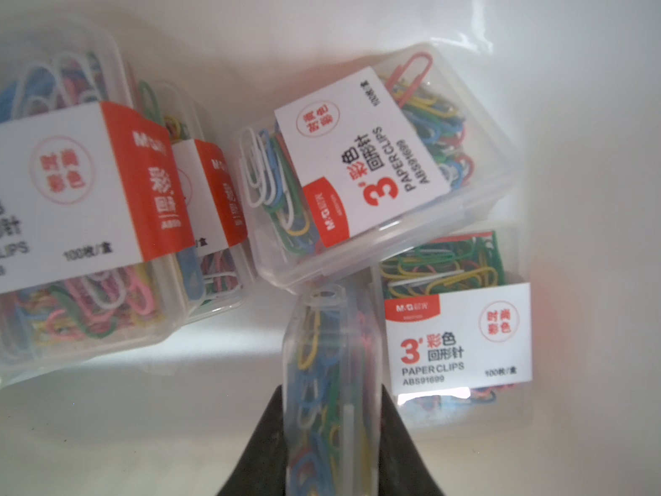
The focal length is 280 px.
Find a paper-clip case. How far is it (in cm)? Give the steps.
Location: (312, 401)
Endpoints: (283, 392), (380, 392)
Size in the image = 380 - 283 = 97 px
Actual size: about 2.4 cm
Depth = focal length * actual size / size in the image = 280 * 2.4 / 97 = 6.9 cm
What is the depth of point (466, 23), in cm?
8.9
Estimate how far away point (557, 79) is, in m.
0.097
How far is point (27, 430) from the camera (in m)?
0.120
